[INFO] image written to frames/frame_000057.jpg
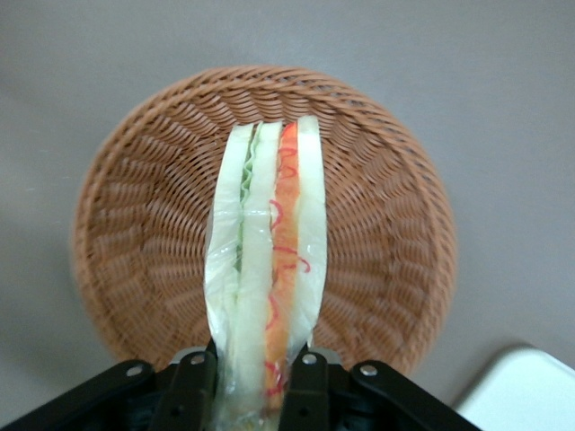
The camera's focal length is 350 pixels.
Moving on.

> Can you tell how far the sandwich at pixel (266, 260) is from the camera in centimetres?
approximately 13.4 centimetres
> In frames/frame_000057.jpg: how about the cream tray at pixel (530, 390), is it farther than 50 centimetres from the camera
no
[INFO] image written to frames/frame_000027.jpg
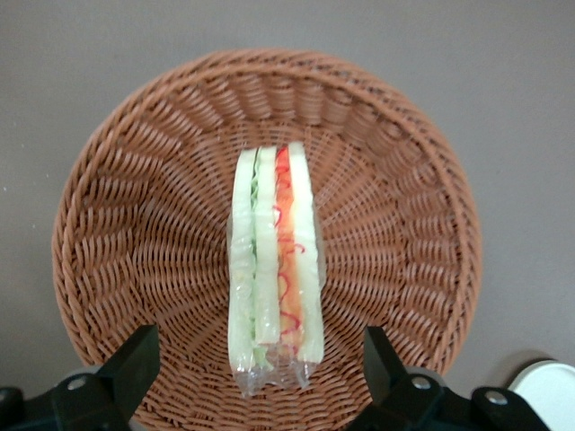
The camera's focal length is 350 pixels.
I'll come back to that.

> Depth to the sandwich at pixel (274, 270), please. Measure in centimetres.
approximately 18.2 centimetres
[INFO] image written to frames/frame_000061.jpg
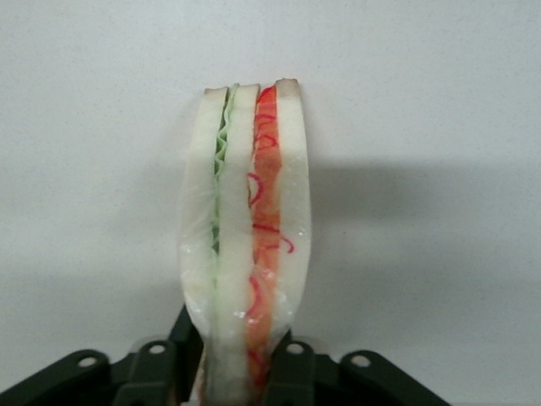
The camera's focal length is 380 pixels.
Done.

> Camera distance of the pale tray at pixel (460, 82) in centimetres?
approximately 18.9 centimetres
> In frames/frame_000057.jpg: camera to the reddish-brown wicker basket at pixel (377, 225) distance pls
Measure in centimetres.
approximately 29.7 centimetres
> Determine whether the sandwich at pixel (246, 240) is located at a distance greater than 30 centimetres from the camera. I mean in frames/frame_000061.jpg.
no
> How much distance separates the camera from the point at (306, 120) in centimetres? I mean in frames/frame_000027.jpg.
approximately 26.1 centimetres
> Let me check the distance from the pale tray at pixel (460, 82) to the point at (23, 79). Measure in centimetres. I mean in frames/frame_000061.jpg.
approximately 21.9 centimetres
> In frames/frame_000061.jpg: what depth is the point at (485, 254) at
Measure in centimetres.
approximately 21.2 centimetres
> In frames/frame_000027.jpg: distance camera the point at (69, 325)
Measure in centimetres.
approximately 24.2 centimetres
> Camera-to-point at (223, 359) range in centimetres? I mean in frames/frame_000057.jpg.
approximately 12.8 centimetres
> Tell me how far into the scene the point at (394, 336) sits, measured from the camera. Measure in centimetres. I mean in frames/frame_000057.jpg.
approximately 28.6 centimetres
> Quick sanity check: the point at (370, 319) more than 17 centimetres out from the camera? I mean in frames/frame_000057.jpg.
yes
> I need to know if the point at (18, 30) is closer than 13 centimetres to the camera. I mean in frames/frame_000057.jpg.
no
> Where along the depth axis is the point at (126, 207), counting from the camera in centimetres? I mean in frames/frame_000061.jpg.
approximately 20.6 centimetres
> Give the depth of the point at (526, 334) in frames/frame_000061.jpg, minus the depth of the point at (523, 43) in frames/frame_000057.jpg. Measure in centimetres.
-5.4 centimetres
